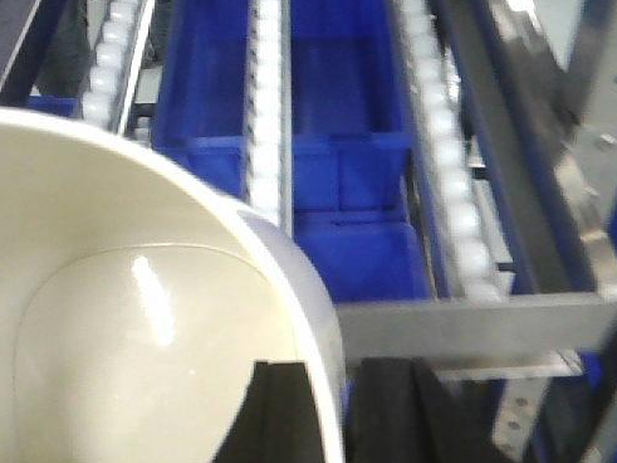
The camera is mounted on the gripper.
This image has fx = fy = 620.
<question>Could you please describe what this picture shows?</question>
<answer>A large, smooth, cream-white rounded object fills the lower left in front of a metal rack with rows of white rollers and blue bins behind them.</answer>
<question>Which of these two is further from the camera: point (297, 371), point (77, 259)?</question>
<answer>Point (77, 259)</answer>
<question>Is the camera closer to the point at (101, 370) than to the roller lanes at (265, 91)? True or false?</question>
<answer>True</answer>
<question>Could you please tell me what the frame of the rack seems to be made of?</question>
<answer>It seems to be made of metal.</answer>
